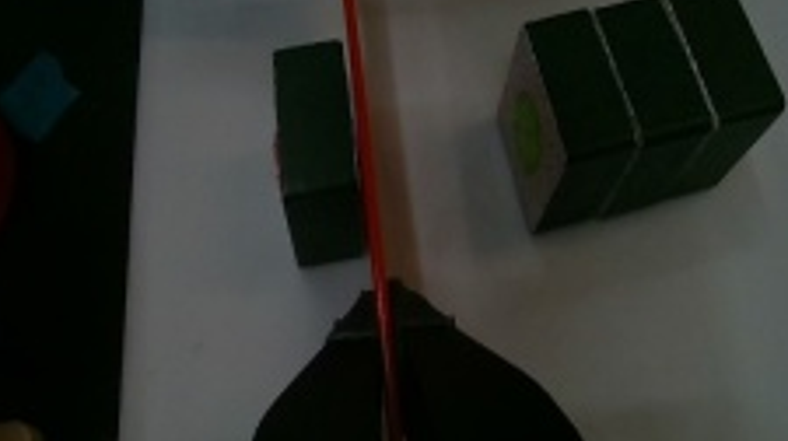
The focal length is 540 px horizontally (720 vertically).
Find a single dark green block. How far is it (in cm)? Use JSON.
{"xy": [320, 148], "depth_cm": 14.7}
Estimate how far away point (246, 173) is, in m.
0.190
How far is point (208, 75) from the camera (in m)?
0.201
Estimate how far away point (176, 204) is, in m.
0.186
